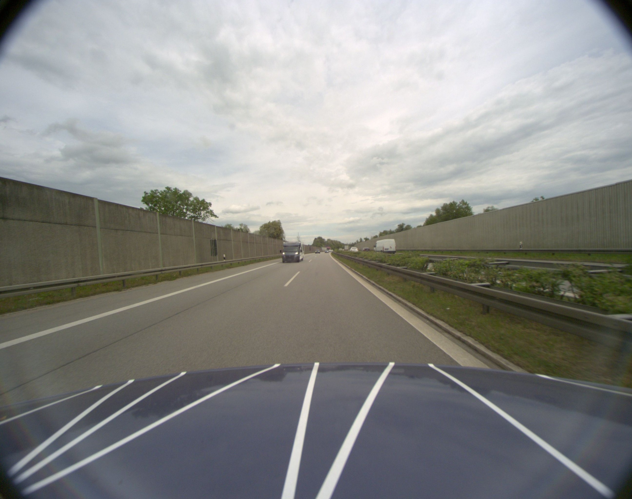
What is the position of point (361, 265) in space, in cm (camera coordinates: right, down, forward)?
(339, 104, 1712)

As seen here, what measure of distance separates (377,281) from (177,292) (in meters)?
8.45

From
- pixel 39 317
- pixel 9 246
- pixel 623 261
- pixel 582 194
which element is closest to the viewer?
pixel 39 317

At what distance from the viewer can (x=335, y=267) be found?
18.8 m

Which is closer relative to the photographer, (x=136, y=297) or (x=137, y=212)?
(x=136, y=297)

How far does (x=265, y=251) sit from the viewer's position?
40828 millimetres

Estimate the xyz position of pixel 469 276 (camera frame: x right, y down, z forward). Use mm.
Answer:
(3625, 581, 5302)

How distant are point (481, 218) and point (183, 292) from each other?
92.2 feet

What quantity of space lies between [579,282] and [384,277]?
22.5 feet

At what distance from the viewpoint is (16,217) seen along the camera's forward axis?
305 inches

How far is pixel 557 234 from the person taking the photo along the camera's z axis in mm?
16362

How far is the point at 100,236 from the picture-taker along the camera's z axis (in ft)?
35.0

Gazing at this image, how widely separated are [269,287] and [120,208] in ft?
30.9

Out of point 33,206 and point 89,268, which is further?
point 89,268

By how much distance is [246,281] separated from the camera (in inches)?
475

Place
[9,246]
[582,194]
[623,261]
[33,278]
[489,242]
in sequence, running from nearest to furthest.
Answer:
[9,246] → [33,278] → [623,261] → [582,194] → [489,242]

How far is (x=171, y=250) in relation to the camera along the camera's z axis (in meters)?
15.6

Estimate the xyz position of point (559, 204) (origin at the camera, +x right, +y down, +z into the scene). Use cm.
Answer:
(1752, -346, 1603)

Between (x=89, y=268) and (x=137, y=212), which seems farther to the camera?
(x=137, y=212)

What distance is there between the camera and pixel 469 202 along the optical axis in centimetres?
7097

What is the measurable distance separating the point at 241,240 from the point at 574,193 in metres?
30.9

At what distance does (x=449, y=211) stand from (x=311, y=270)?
256 ft

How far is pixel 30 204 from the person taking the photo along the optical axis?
8.15 m
